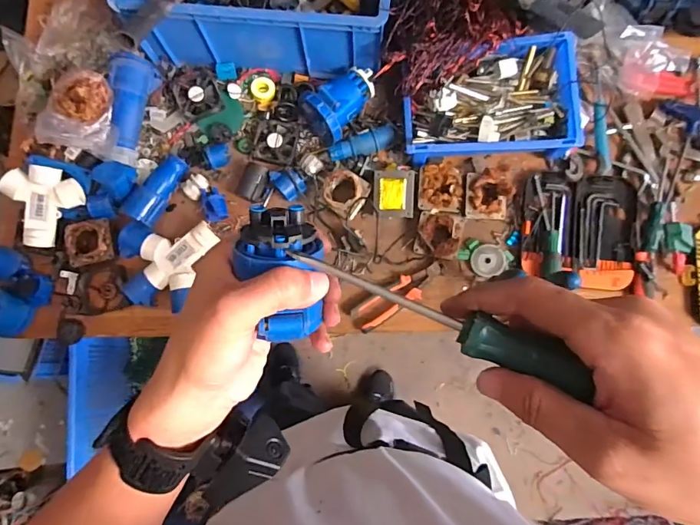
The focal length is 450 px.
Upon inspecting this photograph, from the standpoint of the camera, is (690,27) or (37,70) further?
(37,70)

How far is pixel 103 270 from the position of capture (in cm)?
85.7

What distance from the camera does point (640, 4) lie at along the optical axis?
86.1cm

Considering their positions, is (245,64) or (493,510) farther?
(245,64)

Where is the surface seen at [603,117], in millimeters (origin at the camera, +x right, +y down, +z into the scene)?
(482, -276, 847)

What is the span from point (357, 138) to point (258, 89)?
0.761 feet

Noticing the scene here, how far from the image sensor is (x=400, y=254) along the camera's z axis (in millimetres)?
861

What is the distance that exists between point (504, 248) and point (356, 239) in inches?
11.19

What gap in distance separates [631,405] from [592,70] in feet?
2.959

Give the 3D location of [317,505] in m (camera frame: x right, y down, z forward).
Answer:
(-0.029, 0.216, 0.396)

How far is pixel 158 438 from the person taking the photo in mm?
245

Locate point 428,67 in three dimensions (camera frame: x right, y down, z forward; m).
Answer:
(0.140, -0.345, 0.791)

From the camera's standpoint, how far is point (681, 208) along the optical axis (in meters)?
0.881

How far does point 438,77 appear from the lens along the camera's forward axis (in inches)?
32.15

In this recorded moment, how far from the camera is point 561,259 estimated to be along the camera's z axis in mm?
840

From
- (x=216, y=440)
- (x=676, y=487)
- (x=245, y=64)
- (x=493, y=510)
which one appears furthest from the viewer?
(x=245, y=64)

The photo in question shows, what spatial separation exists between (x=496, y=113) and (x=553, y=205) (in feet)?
0.678

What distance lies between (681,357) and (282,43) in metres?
0.897

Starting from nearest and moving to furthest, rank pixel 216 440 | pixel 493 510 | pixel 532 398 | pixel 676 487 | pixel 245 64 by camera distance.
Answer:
pixel 676 487, pixel 532 398, pixel 216 440, pixel 493 510, pixel 245 64

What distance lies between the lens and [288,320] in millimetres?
233

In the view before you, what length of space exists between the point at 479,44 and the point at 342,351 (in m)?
1.056

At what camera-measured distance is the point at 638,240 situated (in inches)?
33.11

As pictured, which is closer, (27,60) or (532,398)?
(532,398)
